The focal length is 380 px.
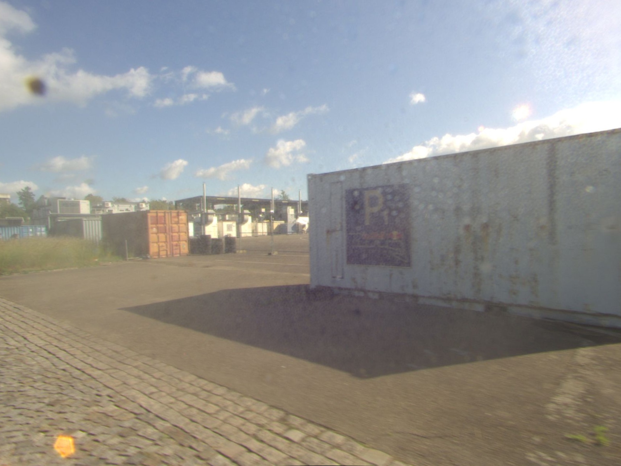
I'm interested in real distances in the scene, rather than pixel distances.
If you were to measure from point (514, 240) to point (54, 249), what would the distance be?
749 inches

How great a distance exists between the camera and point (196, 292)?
9241mm

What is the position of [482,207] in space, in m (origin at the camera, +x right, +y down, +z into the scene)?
(2.80, -0.40, 6.09)

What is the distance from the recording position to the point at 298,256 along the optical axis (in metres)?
18.7

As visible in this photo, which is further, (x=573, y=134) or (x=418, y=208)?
(x=418, y=208)

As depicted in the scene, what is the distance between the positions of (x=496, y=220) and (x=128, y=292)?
849cm

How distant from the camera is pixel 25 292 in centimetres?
1033

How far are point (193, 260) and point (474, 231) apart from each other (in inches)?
580

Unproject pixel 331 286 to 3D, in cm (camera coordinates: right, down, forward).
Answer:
(47, 111, 827)

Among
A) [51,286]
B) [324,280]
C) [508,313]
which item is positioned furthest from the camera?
[51,286]

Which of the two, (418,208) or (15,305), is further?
(15,305)

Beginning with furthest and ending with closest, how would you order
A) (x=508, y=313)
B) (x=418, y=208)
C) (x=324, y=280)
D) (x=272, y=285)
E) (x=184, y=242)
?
(x=184, y=242), (x=272, y=285), (x=324, y=280), (x=418, y=208), (x=508, y=313)

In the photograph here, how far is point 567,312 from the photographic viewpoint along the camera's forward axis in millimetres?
5282

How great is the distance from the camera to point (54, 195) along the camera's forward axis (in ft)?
164

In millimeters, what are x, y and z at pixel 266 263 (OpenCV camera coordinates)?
(-1773, 1210, 15658)

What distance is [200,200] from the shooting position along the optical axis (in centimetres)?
7360

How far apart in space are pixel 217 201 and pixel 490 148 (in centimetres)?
7382

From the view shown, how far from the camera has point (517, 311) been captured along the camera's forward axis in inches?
227

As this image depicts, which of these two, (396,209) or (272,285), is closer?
(396,209)

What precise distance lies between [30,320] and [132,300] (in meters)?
1.85

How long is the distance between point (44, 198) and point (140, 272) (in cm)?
4925

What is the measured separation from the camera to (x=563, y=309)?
5.32 metres

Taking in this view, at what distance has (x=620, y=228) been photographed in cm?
485
